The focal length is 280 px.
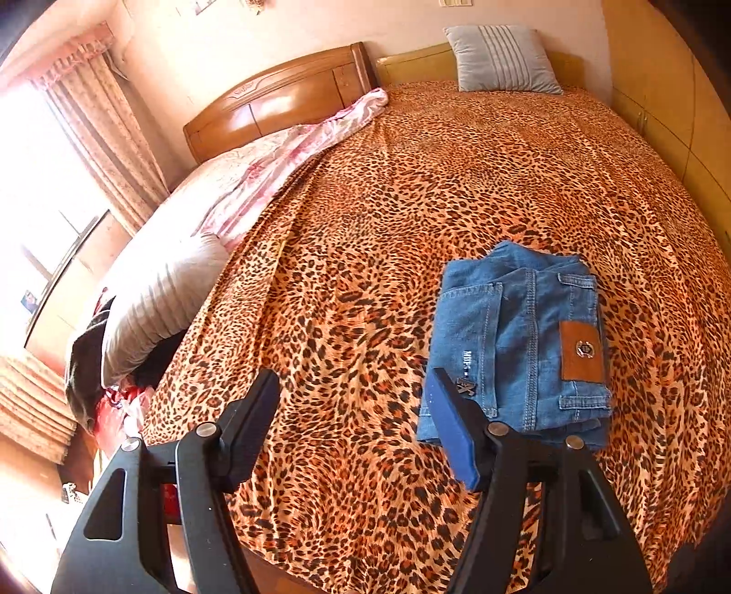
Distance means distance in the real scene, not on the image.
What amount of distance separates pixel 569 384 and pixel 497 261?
0.205 meters

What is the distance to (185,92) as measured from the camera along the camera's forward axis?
148.3 cm

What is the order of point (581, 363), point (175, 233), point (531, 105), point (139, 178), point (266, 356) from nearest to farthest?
point (581, 363) < point (266, 356) < point (531, 105) < point (175, 233) < point (139, 178)

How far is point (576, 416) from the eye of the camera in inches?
6.84

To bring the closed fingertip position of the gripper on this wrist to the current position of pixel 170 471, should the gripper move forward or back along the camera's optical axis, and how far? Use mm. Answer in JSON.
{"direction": "back", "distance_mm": 70}

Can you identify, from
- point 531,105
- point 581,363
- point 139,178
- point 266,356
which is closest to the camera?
point 581,363

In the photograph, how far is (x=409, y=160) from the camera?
612 millimetres

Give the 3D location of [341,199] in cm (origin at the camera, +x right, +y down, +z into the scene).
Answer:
(-2.2, -22.2, 59.5)

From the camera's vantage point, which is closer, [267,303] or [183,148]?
[267,303]

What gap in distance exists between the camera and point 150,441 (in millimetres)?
379

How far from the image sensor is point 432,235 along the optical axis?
453 mm

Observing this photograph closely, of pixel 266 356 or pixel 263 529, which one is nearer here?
pixel 263 529

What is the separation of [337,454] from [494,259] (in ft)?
1.076

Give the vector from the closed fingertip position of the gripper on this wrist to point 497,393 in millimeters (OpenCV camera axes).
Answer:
(142, 55, 106)

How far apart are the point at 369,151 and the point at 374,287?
1.599 ft

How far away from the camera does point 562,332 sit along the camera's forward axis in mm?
244

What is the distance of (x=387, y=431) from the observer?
292 mm

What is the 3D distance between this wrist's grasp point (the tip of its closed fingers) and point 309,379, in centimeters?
24.9

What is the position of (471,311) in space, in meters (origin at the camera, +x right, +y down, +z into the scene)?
(0.133, 0.012, 0.294)

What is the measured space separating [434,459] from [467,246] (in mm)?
315

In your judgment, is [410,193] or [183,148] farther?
[183,148]

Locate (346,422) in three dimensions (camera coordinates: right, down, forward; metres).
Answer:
(-0.006, 0.145, 0.313)

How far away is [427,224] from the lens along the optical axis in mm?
471

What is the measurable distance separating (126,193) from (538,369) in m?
2.589

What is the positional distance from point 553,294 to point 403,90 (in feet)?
4.378

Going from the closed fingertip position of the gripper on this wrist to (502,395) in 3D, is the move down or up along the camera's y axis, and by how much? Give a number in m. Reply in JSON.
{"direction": "down", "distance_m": 0.056}

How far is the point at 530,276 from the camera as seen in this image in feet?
0.939
